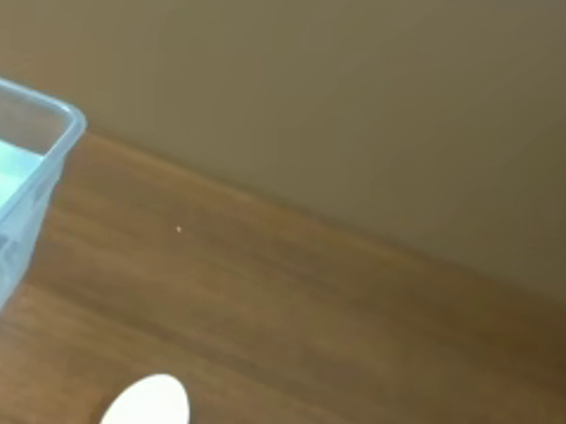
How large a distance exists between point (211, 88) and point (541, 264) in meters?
0.30

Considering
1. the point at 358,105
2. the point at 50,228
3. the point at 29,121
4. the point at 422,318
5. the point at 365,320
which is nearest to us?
the point at 29,121

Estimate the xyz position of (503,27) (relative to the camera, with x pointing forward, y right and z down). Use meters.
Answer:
(0.576, 0.157, -0.135)

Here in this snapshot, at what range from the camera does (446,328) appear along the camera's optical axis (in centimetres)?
56.3

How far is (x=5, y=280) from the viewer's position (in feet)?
1.25

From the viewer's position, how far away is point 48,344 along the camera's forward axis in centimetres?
38.4

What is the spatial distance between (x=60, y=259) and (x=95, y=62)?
0.718 feet

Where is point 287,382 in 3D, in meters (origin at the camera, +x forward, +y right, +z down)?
(0.436, 0.001, 0.094)

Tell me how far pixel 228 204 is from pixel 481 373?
8.54 inches

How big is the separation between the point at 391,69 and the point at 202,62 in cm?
14.6

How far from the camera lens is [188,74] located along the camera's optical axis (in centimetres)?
60.8

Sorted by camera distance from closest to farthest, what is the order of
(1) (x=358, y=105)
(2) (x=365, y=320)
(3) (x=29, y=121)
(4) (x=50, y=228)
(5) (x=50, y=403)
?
1. (5) (x=50, y=403)
2. (3) (x=29, y=121)
3. (4) (x=50, y=228)
4. (2) (x=365, y=320)
5. (1) (x=358, y=105)

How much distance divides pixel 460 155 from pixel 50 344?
36.4cm

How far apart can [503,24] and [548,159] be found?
0.11 meters

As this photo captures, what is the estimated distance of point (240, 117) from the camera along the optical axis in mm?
620

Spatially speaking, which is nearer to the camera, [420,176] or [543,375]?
[543,375]

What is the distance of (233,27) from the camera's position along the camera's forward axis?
0.59 meters

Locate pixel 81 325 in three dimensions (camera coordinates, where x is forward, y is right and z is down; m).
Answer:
(0.407, -0.109, 0.061)

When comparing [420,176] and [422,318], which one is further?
[420,176]

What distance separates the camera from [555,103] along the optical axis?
59.7 cm

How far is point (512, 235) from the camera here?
2.120ft

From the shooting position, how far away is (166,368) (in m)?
0.40
